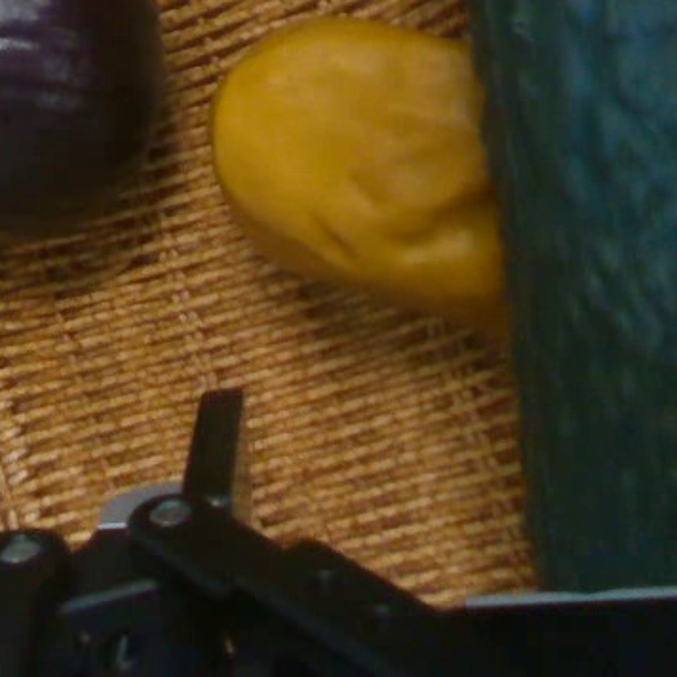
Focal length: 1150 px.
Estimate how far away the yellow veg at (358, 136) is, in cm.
21.8
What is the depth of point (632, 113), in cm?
16.0
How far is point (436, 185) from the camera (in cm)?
20.2
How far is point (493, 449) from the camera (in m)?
0.25
